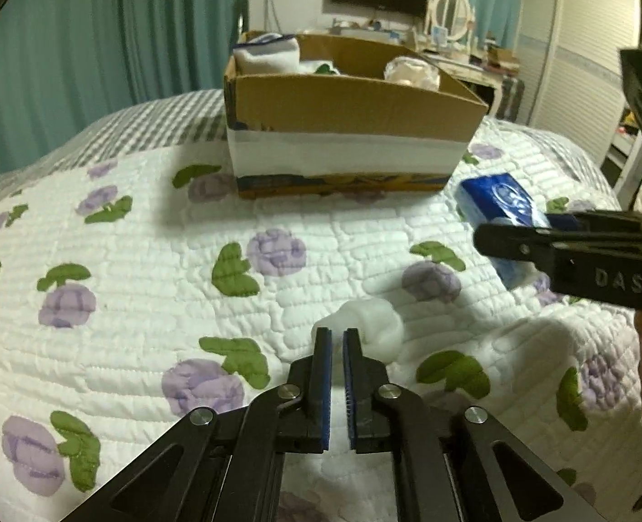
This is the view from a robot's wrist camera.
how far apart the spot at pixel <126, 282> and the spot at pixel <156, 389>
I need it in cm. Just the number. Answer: 7.9
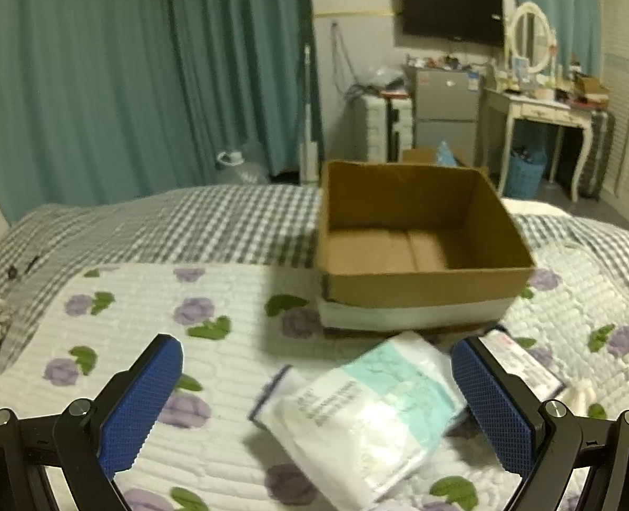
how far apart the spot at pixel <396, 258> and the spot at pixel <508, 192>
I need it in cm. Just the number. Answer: 186.9
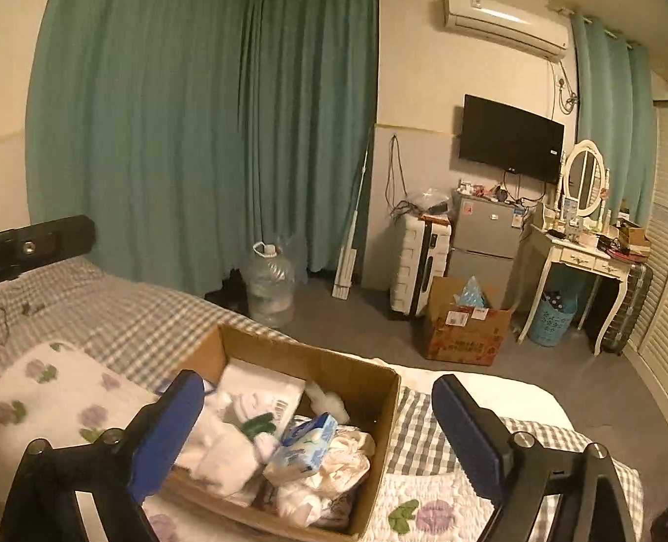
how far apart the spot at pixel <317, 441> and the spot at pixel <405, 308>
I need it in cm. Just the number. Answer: 159.0
